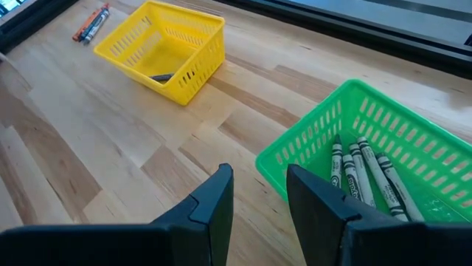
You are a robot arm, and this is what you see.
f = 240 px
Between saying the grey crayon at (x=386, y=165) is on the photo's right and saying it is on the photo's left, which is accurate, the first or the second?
the first
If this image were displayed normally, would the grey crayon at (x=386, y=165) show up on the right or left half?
right
